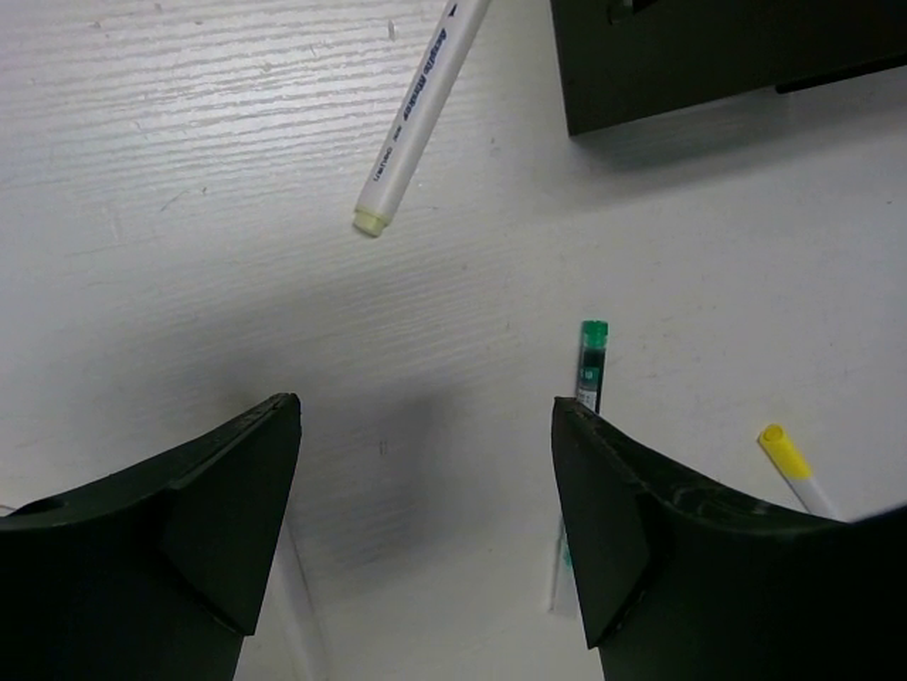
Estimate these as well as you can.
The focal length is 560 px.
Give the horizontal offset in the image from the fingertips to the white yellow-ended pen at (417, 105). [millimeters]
left by 4

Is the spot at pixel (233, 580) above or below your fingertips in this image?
below

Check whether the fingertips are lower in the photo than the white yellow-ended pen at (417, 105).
yes

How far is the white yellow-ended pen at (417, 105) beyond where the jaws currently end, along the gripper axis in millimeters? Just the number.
108

